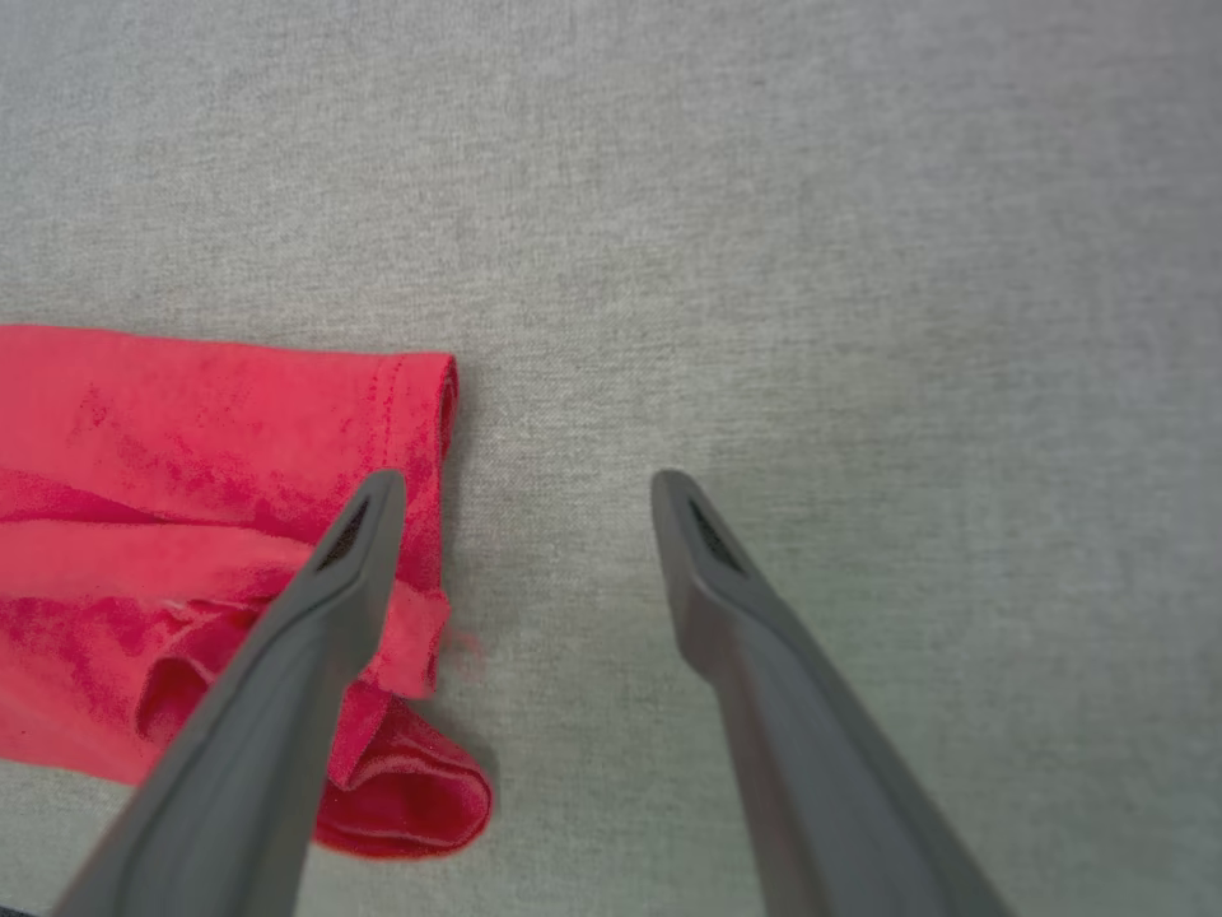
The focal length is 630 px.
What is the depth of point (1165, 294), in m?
0.127
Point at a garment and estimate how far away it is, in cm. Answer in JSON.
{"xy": [26, 504], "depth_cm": 18.1}
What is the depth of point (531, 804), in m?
0.148
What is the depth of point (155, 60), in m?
0.205
